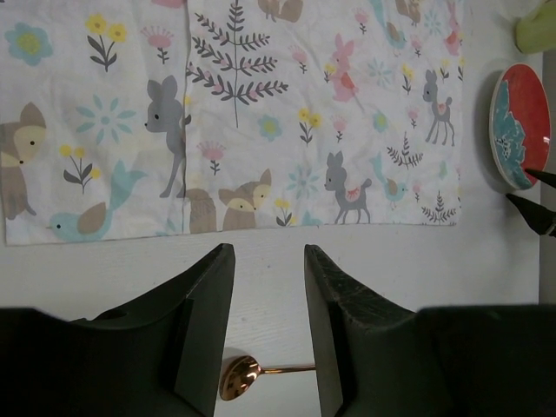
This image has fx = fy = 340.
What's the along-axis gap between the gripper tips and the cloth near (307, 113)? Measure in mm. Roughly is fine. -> 227
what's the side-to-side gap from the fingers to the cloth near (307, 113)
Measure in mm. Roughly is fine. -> 36 to the right
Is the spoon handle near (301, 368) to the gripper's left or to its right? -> right
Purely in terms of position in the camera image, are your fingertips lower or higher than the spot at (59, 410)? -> higher
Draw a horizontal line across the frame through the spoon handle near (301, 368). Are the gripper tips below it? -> no
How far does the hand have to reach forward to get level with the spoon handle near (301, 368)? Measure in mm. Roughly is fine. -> 19
